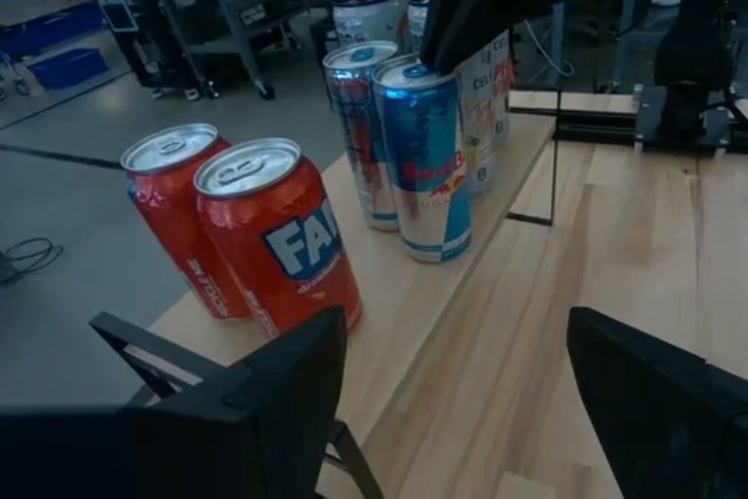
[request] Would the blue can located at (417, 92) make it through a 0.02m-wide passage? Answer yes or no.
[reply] No.
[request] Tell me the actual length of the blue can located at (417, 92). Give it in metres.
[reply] 0.138
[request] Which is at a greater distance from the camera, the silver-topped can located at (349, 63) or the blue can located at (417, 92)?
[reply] silver-topped can
